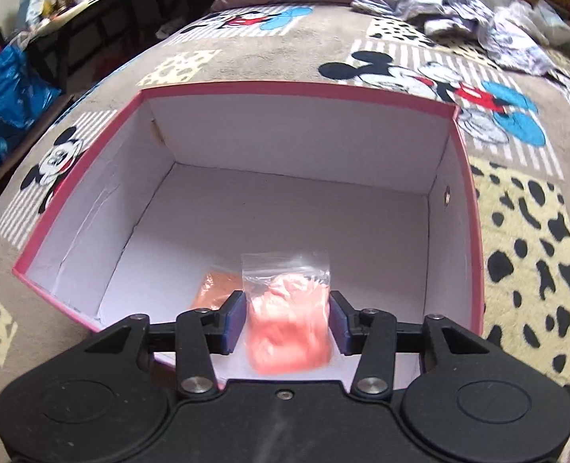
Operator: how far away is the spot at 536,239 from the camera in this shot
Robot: 22 cm
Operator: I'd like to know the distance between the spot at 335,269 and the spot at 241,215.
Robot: 10 cm
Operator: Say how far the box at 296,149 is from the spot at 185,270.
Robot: 14 cm
